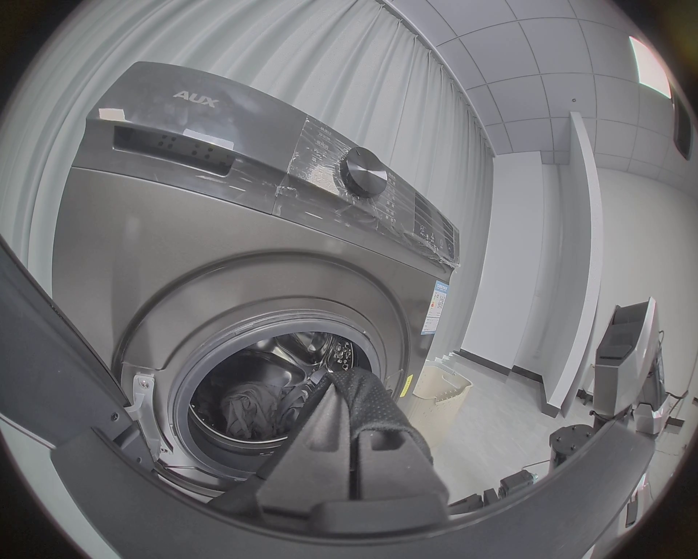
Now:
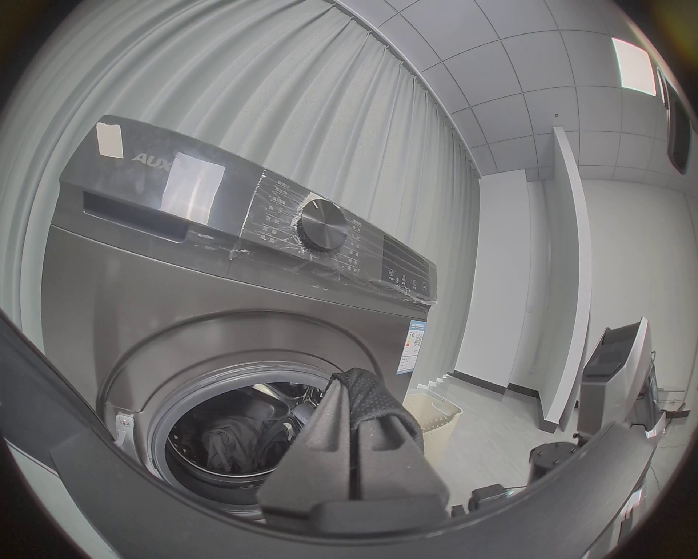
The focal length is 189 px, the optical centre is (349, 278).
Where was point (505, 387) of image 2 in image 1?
[510, 368]
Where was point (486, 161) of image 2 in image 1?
[501, 140]
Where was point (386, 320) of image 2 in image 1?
[416, 276]
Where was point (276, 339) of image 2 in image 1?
[315, 285]
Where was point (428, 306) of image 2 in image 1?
[451, 268]
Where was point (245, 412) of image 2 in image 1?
[263, 379]
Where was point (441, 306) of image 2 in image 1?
[452, 283]
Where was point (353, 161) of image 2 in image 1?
[369, 131]
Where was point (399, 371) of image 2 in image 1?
[423, 332]
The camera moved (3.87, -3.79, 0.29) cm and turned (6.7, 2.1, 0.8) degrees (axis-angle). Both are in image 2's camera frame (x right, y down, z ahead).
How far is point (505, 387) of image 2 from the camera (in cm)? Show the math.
Same point in image 1: (510, 368)
Lens distortion: too large to triangulate
Estimated depth ≈ 158.9 cm
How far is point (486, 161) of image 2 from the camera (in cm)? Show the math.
Same point in image 1: (501, 140)
Lens distortion: too large to triangulate
Estimated depth ≈ 213.8 cm
